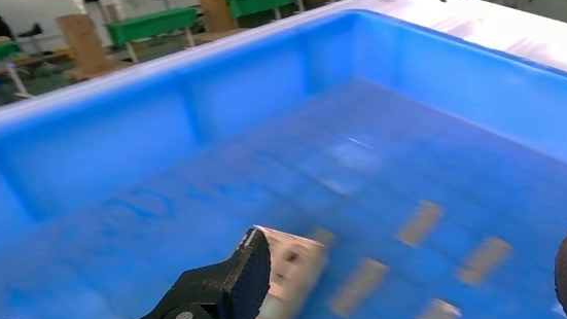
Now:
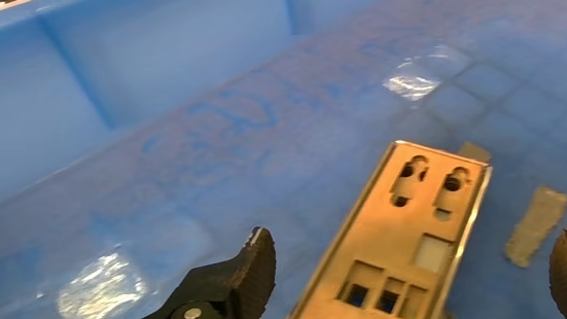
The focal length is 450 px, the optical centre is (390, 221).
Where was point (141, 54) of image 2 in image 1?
[64, 166]
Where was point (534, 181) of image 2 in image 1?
[363, 255]
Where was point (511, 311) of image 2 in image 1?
out of view
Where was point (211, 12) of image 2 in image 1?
[124, 134]
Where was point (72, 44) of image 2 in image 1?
[6, 163]
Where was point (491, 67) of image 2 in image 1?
[350, 168]
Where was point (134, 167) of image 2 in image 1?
[51, 254]
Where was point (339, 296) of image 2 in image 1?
out of view
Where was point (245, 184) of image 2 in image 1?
[141, 265]
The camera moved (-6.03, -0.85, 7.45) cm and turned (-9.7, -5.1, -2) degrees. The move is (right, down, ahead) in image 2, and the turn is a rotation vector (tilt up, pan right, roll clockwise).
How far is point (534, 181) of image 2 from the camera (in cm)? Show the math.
In image 1: (363, 255)
Lens distortion: small
Corrected for the turn = (363, 255) rotated by (9.7, 5.1, 2) degrees = (403, 178)
Parallax in x = 403 - 534 = -131 px
Pixels from centre = 403 - 390 = 13 px
Depth = (focal length * move right - pixels from centre * move ahead) / parallax = (450 * (-6.03) - 13 * 7.45) / (-131) = (-2713.5 - 96.85) / (-131) = -2810.35 / (-131) = 21.5 cm
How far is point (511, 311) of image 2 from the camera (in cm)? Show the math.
In image 1: out of view, so can't triangulate
Depth: about 17.6 cm
